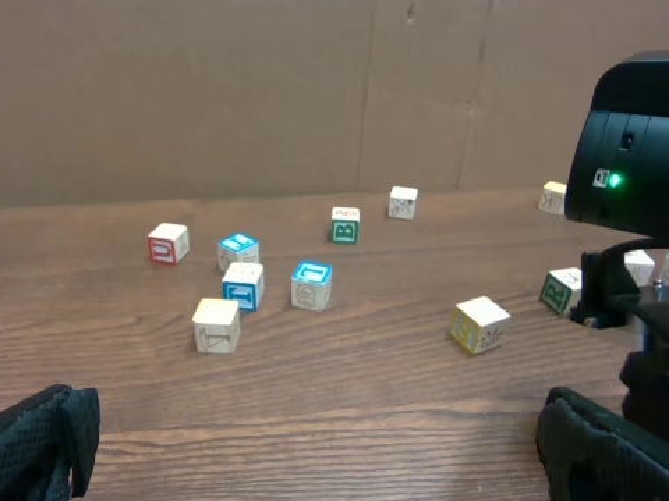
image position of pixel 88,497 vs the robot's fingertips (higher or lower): Lower.
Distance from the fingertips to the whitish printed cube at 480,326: 28.0 centimeters.
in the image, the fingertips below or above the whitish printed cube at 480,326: Below.
